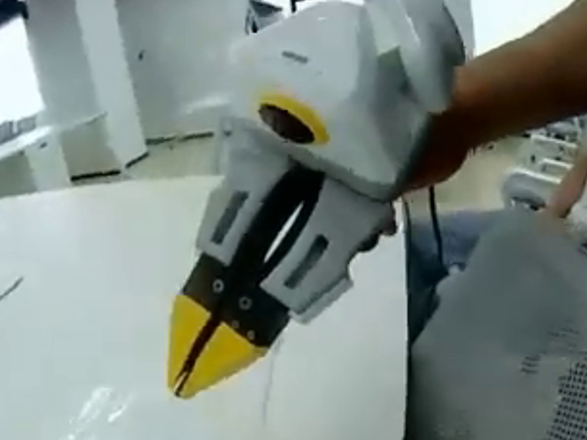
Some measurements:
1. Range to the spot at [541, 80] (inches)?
7.7 inches
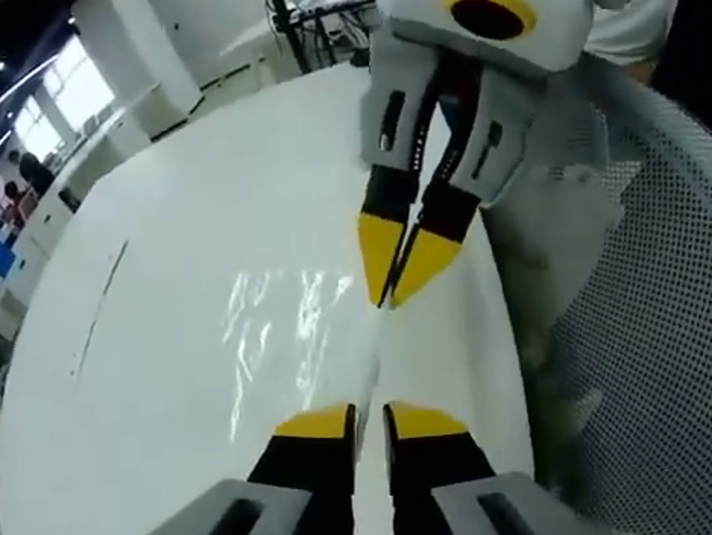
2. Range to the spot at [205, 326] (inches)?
12.5 inches
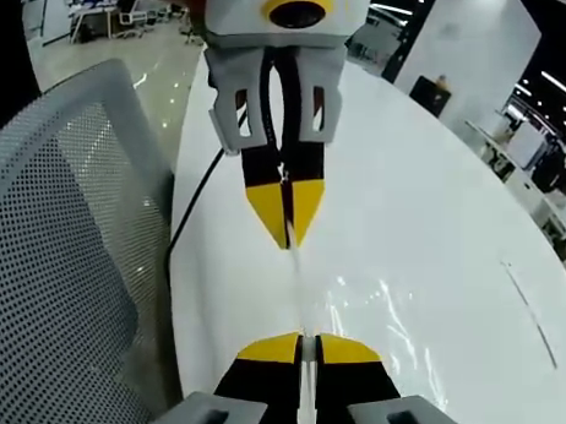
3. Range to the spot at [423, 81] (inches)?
73.5 inches
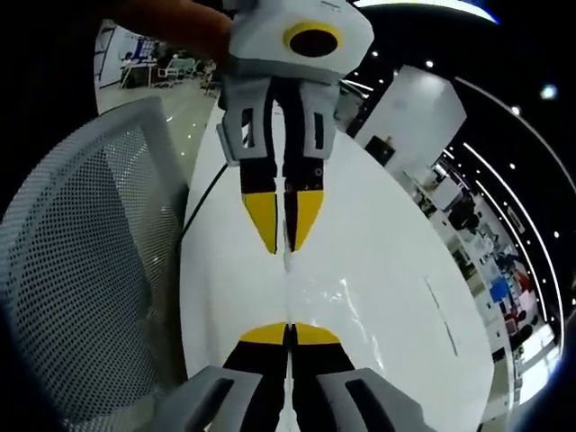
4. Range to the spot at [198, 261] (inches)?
8.2 inches
